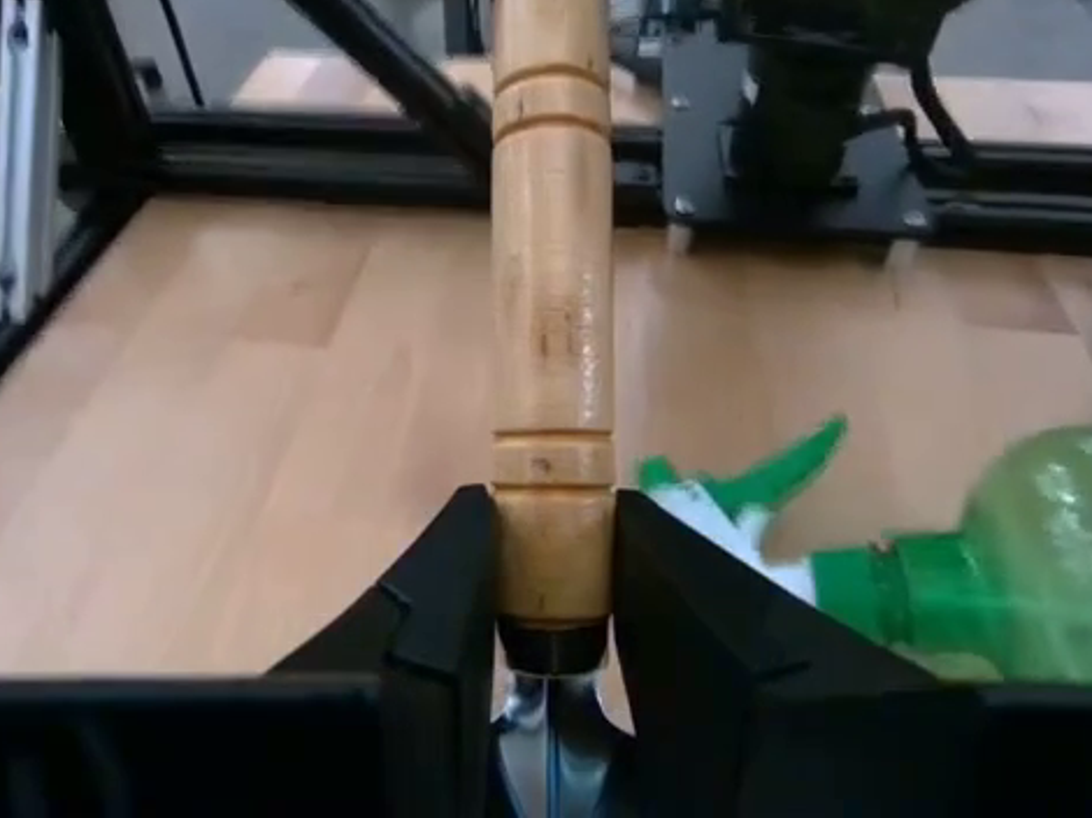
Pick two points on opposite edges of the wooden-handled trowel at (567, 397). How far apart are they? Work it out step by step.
True span ≈ 1.6 cm
Edge pixels: (496, 399), (612, 397)
Span in pixels = sqrt((612 - 496)^2 + (399 - 397)^2) = 116 px
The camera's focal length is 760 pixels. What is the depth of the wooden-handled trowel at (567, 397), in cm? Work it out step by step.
Distance from the camera = focal length * true span / span in pixels = 760 * 1.6 / 116 = 10.5 cm
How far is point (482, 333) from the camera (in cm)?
33.9
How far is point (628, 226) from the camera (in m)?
0.390
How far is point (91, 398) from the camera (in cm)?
32.1
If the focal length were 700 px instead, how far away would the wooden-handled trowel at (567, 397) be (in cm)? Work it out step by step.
Distance from the camera = focal length * true span / span in pixels = 700 * 1.6 / 116 = 9.7 cm
